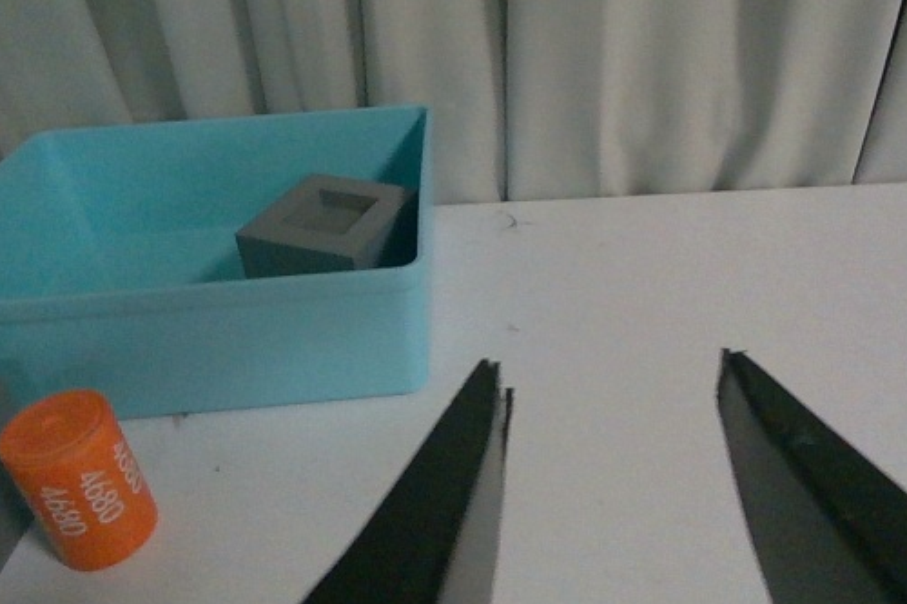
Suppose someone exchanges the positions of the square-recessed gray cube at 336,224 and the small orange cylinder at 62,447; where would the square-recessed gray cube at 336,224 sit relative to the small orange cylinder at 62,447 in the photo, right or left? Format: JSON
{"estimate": "left"}
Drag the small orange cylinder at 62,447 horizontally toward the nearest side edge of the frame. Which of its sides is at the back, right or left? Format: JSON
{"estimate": "right"}
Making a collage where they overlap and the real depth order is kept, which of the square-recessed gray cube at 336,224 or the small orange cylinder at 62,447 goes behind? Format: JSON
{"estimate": "the square-recessed gray cube"}
